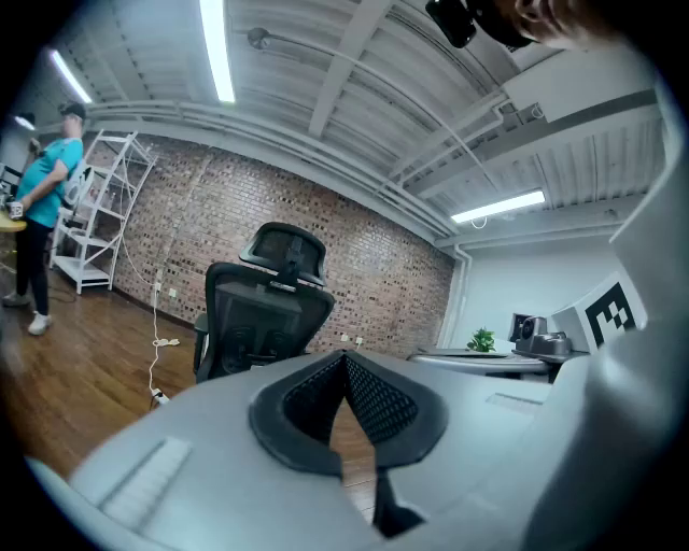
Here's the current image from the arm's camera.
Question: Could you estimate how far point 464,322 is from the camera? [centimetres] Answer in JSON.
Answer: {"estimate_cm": 261.1}

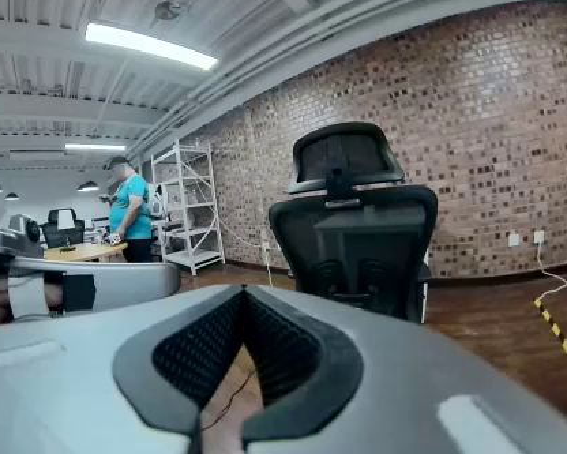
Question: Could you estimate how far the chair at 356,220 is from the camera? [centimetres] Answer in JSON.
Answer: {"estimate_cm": 60.8}

